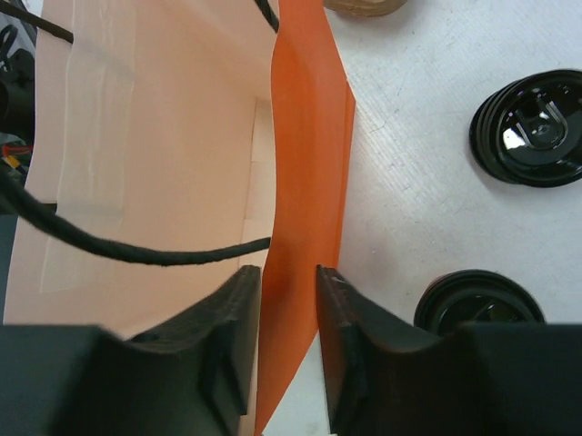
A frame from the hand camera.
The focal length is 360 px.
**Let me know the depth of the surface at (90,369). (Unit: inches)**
1.4 in

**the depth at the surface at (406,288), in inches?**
14.1 in

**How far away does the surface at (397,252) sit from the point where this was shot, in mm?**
361 mm

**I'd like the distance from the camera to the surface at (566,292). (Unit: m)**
0.320 m

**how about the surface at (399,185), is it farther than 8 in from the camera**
Yes

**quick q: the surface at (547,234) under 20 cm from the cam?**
No

